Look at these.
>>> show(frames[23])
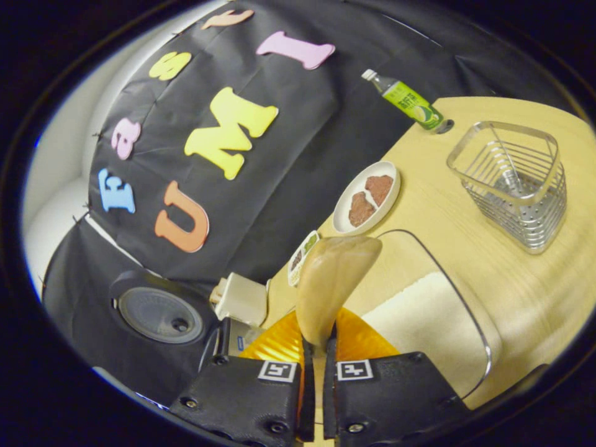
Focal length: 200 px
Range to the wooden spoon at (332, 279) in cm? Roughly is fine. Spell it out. eight centimetres
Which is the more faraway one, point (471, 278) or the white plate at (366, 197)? the white plate at (366, 197)
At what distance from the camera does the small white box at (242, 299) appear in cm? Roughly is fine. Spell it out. fifty-seven centimetres
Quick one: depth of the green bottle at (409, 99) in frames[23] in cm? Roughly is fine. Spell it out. twenty-seven centimetres
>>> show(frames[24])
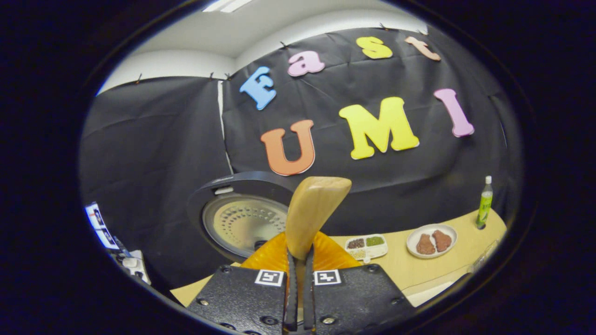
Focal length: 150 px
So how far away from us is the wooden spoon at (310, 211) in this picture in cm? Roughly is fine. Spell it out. eight centimetres
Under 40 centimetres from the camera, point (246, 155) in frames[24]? no
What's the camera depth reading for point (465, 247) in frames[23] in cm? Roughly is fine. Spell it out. seventeen centimetres
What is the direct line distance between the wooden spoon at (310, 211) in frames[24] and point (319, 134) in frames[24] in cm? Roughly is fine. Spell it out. sixty-nine centimetres
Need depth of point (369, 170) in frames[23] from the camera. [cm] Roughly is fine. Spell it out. forty-seven centimetres
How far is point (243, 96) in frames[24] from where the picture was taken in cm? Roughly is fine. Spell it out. eighty-four centimetres
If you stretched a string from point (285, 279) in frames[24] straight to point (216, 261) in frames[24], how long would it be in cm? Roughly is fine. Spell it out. one hundred nine centimetres
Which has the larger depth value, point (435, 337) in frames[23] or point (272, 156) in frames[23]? point (272, 156) in frames[23]
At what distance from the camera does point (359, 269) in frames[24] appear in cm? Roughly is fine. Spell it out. six centimetres
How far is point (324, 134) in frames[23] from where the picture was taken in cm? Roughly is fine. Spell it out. sixty-one centimetres
